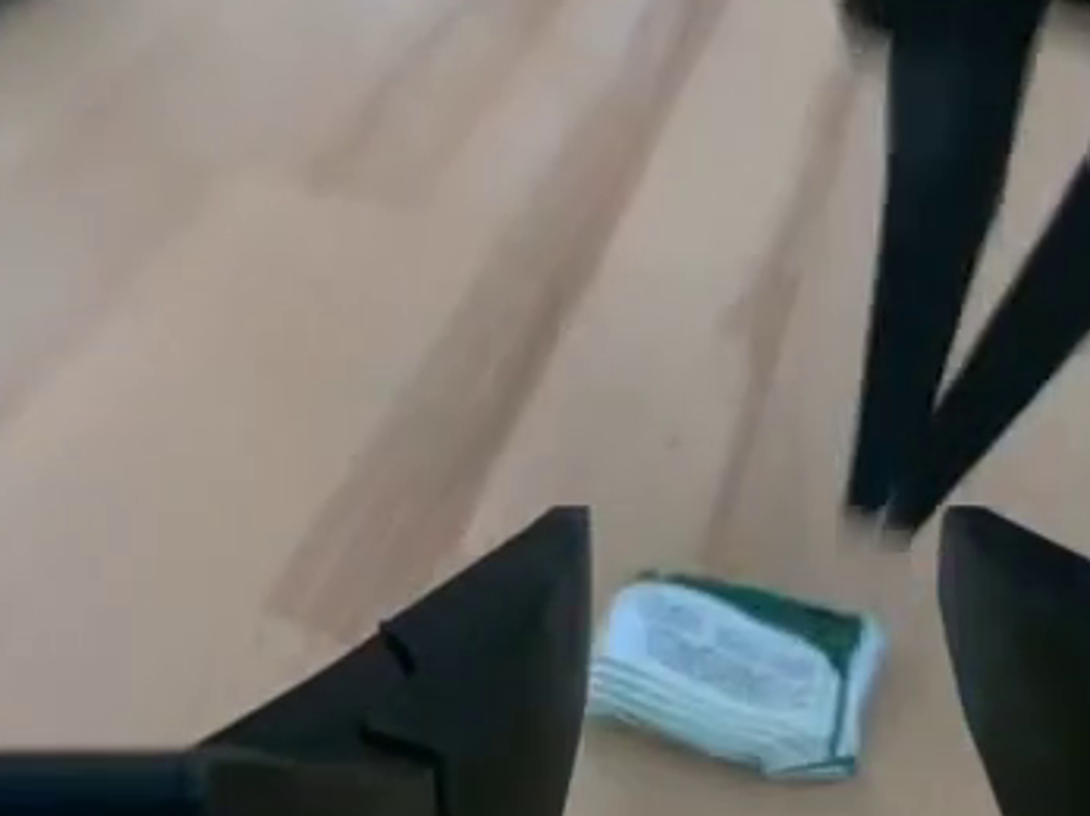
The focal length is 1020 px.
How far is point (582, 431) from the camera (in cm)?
21.2
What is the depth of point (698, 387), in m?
0.223
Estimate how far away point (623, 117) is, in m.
0.276
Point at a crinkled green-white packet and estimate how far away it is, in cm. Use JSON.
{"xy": [733, 666], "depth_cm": 17.1}
